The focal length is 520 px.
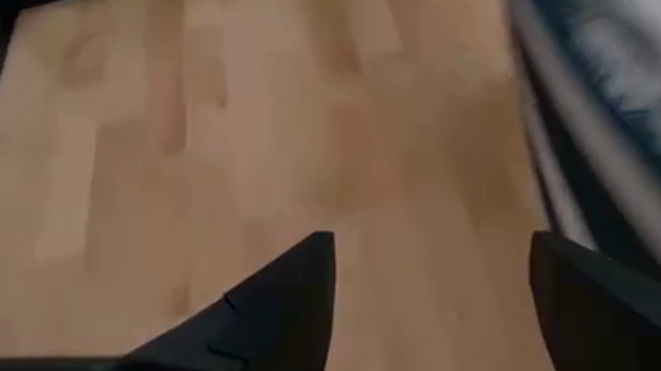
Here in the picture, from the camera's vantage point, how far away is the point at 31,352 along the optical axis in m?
0.409

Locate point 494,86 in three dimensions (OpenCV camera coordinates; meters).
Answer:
(0.146, -0.088, 0.453)

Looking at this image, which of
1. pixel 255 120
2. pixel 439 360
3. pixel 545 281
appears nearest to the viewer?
pixel 545 281

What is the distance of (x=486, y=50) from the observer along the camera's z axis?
18.81 inches

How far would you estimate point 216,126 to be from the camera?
49.4 centimetres

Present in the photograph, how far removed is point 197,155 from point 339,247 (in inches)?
6.51

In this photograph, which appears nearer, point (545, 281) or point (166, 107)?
point (545, 281)

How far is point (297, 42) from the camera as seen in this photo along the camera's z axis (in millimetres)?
536

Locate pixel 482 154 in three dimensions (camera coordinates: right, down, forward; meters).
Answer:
(0.125, -0.026, 0.417)

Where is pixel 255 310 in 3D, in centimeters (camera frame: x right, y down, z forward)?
(-1.0, 1.7, 7.2)

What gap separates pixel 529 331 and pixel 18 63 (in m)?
0.595

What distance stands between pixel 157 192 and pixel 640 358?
443 mm

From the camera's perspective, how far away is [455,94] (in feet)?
1.497

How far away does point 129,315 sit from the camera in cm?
40.7

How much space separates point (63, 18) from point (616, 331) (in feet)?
2.320

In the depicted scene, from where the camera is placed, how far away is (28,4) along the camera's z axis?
2.164ft

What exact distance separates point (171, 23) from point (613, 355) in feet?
1.977

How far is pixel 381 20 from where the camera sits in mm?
529

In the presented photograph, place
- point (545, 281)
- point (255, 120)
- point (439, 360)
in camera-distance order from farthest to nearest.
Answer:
point (255, 120) > point (439, 360) > point (545, 281)

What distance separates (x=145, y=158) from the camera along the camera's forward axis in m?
0.491

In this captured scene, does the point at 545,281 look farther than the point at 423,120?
No

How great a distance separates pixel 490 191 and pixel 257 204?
188 mm

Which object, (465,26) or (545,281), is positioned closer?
(545,281)
